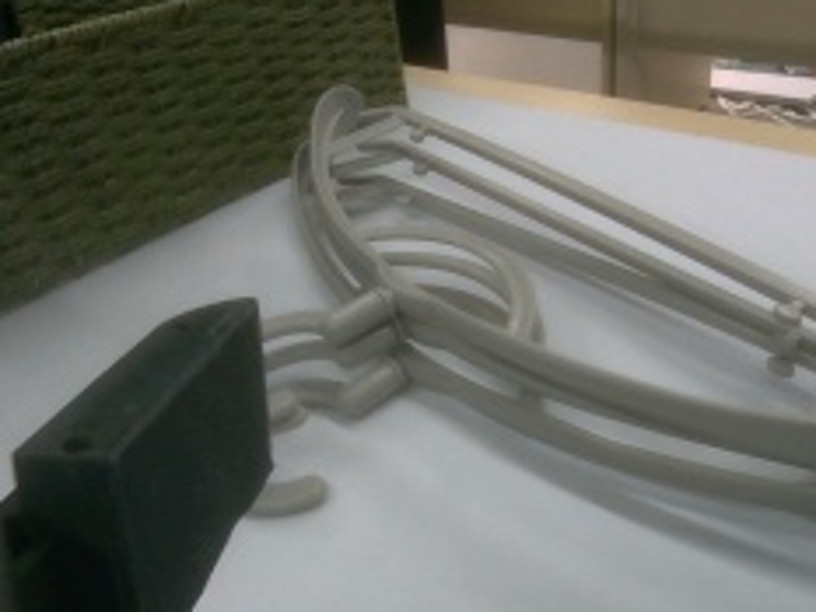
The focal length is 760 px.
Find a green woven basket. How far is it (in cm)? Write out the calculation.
Location: (82, 134)
Endpoints: (21, 35), (126, 249)
Apparent size = sqrt((126 - 21)^2 + (249 - 35)^2) = 238 px
Real size: about 11.8 cm
Depth = focal length * real size / apparent size = 760 * 11.8 / 238 = 37.7 cm
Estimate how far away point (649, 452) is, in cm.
25.3
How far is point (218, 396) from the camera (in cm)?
8.5
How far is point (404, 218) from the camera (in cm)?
43.1
